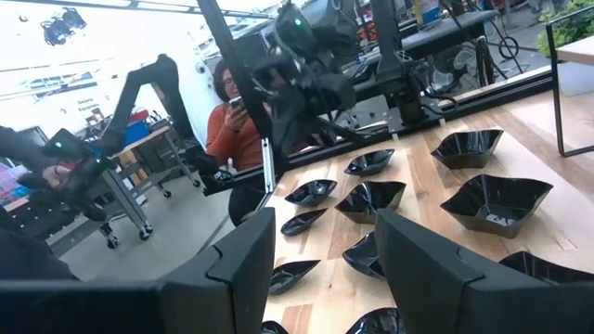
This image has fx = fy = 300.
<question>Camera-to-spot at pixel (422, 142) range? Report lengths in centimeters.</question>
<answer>The scene depth at the spot at pixel (422, 142) is 64.5 cm.</answer>
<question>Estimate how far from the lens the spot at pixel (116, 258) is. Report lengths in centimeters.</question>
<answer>The spot at pixel (116, 258) lies at roughly 293.4 cm from the camera.</answer>
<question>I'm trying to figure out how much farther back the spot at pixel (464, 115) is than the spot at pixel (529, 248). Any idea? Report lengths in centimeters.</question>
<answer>Relative to the spot at pixel (529, 248), the spot at pixel (464, 115) is further back by 39.1 cm.</answer>
